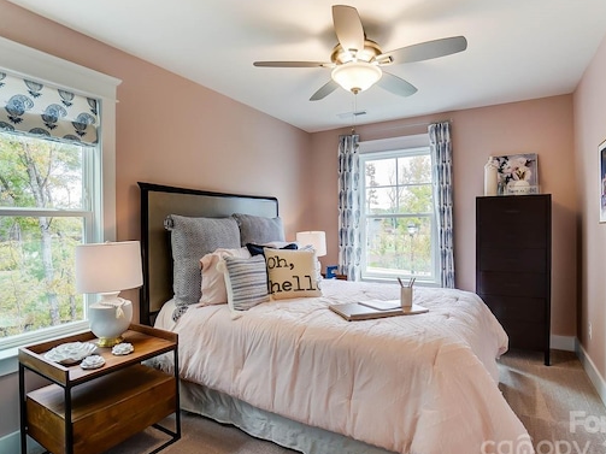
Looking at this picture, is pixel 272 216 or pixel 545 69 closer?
pixel 545 69

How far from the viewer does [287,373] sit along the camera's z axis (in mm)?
1965

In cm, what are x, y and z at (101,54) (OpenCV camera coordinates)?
(-142, -122, 253)

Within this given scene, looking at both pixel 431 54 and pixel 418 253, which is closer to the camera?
pixel 431 54

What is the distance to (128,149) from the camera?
2686 mm

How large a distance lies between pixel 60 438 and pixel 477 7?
3.25 meters

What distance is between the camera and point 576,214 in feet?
11.4

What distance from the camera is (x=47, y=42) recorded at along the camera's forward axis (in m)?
2.23

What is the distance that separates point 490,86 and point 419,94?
642mm

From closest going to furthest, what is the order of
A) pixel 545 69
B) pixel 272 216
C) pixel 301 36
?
pixel 301 36 < pixel 545 69 < pixel 272 216

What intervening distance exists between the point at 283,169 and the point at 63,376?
3229mm

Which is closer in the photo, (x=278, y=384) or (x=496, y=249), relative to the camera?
(x=278, y=384)

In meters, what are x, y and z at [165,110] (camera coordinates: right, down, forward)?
(-1.14, -0.98, 2.97)

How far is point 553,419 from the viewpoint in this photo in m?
2.33

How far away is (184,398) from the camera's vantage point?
8.20ft

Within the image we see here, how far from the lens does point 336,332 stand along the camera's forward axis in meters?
1.92

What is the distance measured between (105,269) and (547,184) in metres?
4.07

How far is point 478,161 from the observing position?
3939mm

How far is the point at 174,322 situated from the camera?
255cm

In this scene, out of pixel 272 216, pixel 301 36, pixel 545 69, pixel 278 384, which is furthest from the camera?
pixel 272 216

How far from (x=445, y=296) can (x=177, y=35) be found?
266cm

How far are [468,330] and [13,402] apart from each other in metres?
2.64

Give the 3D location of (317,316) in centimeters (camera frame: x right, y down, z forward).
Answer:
(9, 55, 219)
